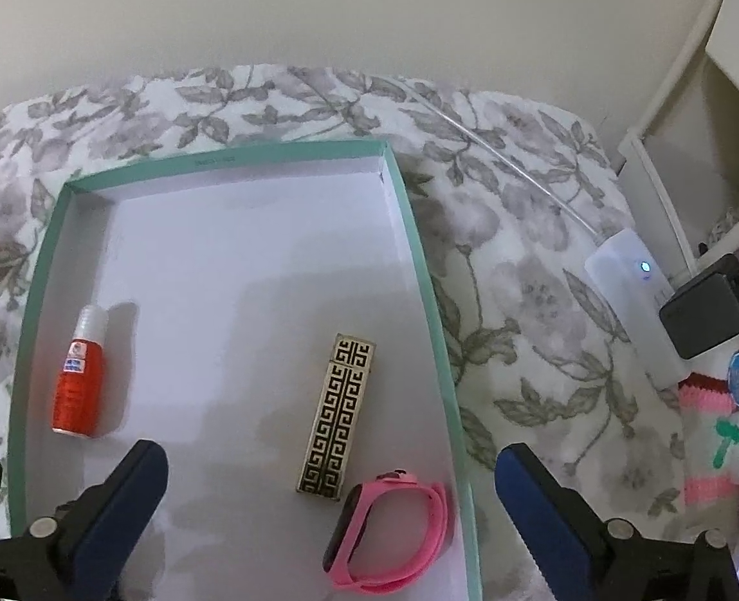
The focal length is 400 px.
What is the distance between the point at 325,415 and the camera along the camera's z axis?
0.579ft

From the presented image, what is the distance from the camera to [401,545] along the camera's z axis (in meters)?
0.167

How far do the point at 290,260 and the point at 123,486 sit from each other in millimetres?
172

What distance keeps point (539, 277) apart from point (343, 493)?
185 millimetres

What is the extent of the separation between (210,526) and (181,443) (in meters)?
0.045

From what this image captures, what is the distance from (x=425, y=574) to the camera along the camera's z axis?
161 millimetres

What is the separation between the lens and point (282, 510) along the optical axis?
0.168 metres

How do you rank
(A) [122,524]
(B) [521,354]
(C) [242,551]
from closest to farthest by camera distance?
(A) [122,524] < (C) [242,551] < (B) [521,354]

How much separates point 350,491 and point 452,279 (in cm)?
13.8

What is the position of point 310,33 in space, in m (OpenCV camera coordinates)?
(-0.049, -0.262, 0.320)

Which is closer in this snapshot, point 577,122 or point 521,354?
point 521,354

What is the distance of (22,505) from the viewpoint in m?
0.124

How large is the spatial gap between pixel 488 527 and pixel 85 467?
219 millimetres

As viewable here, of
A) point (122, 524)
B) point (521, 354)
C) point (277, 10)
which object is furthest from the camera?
point (277, 10)

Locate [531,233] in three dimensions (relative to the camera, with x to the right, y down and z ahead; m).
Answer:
(0.119, -0.050, 0.270)

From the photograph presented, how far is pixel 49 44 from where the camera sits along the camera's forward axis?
10.41 inches

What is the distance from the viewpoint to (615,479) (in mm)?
196

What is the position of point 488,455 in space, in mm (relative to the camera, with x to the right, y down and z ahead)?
(66, 82, 195)

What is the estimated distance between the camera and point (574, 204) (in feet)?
0.969

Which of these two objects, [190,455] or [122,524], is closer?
[122,524]

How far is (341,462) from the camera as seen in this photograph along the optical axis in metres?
0.168

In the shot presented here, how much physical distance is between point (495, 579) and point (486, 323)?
0.483ft

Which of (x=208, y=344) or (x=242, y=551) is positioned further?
(x=208, y=344)
